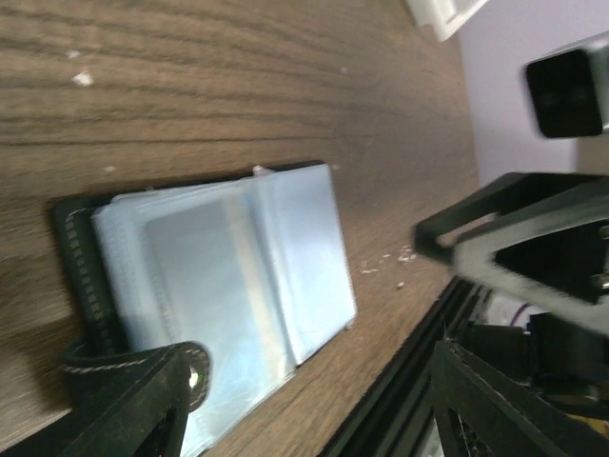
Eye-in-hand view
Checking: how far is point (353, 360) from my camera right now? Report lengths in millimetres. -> 250
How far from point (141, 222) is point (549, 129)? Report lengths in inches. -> 7.7
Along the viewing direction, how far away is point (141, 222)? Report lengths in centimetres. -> 12.5
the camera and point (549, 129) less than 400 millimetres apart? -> Yes.
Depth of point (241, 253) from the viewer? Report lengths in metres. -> 0.159
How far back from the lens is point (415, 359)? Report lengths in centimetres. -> 34.0
